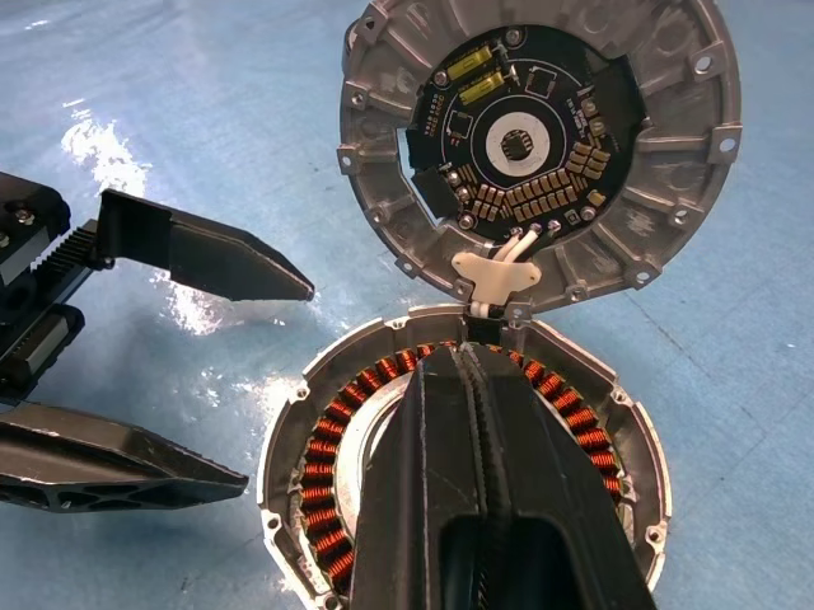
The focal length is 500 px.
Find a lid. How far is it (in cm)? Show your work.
Position in the image: (564, 134)
Edges: (338, 158), (734, 158)
Span in pixels = 734 - 338 = 396 px
Actual span ≈ 9.5 cm
Distance = focal length * actual span / span in pixels = 500 * 9.5 / 396 = 12.0 cm
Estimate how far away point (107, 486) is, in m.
0.114
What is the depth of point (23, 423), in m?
0.110
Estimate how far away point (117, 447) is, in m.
0.111
